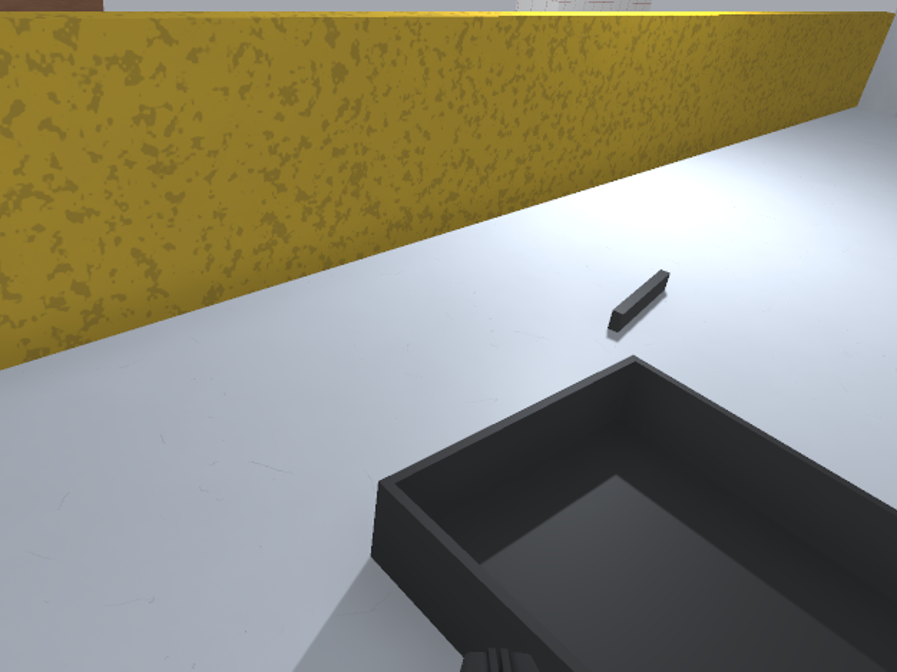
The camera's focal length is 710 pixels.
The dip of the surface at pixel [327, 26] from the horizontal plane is 90°.
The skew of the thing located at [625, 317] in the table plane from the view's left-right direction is 55°.
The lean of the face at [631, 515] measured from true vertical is 90°.
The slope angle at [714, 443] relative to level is 90°.
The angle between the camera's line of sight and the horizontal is 31°.
